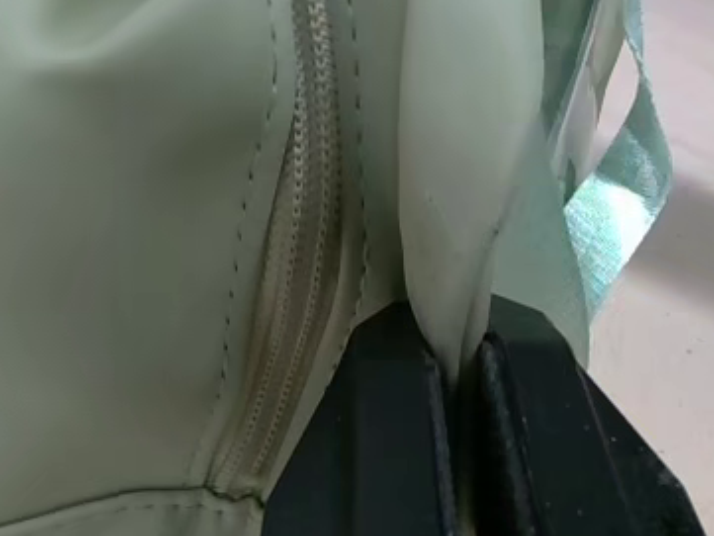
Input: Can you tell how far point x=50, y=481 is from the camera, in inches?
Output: ~4.2 in
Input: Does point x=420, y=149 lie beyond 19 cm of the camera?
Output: no
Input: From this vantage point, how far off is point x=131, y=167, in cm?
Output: ~9.0 cm
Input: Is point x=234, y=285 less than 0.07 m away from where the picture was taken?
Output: no
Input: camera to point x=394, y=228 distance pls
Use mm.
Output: ~92 mm
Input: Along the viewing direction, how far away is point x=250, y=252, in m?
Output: ~0.095 m
